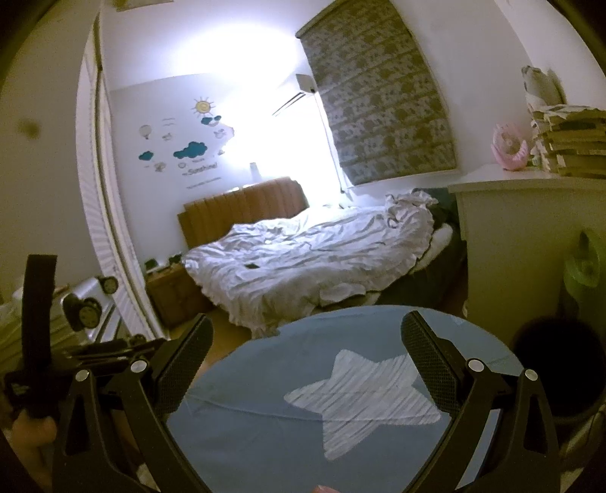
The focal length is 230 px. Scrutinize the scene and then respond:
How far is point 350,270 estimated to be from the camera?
812mm

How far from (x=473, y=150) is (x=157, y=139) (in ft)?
9.744

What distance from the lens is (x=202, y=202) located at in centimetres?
229.8

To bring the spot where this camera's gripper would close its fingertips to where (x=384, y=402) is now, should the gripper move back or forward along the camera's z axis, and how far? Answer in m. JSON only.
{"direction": "forward", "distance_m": 0.135}

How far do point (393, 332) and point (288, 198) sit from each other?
264.9 centimetres

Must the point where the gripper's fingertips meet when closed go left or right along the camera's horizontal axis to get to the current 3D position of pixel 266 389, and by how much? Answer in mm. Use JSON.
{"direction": "left", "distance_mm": 67}

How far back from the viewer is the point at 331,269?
2.586ft

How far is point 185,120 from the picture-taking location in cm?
214.3

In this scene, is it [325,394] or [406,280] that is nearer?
[325,394]

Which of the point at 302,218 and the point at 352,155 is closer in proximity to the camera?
the point at 352,155

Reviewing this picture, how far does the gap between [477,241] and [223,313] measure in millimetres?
1919

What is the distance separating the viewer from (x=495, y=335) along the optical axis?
0.594 metres

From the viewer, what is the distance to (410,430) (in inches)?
8.09

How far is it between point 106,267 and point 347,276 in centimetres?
108.7

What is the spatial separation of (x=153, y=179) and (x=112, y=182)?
0.589 m

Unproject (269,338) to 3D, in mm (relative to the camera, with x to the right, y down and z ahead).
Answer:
(-77, 188, 484)

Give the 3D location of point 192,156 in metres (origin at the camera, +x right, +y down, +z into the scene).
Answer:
(-1.255, -1.060, 2.262)

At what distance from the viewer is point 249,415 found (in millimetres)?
293

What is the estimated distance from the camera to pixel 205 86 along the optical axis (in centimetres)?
220.5

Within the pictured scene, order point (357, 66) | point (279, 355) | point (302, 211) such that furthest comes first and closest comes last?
point (302, 211)
point (357, 66)
point (279, 355)

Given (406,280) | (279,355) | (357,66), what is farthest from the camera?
(357,66)

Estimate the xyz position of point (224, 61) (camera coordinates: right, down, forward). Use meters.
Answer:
(-1.066, -2.502, 2.198)

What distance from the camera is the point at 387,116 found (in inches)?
67.84

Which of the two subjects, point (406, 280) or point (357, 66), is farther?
point (357, 66)

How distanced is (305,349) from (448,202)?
1.410m

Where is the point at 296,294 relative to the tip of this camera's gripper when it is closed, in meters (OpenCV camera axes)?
(-0.030, 0.097, 0.599)

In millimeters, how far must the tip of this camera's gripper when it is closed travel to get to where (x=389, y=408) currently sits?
240
